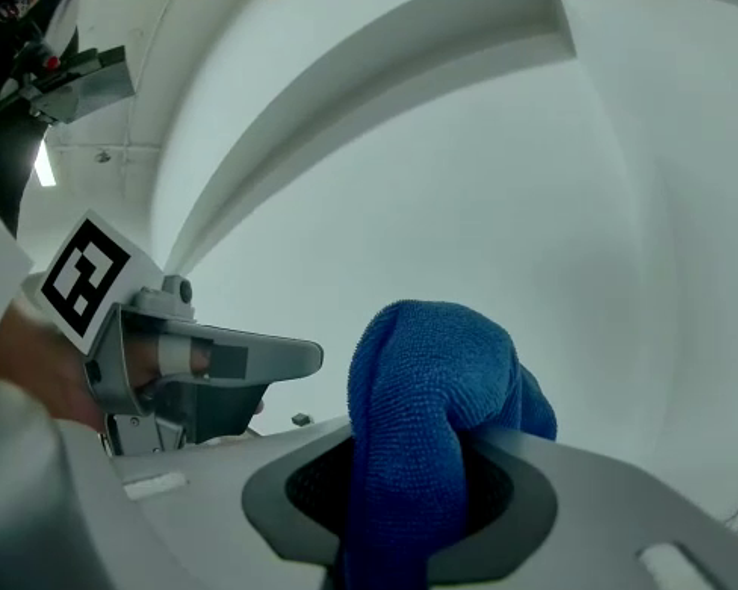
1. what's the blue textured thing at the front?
A blue cloth
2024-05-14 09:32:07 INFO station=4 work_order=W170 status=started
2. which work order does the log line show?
W170
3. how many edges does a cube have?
A cube has 12 edges.
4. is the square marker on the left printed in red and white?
No, it's black and white
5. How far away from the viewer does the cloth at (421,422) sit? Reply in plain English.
Maybe 6.6 cm.
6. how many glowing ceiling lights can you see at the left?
There is one glowing light at the left.
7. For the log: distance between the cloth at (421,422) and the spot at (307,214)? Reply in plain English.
77.4 cm or so.
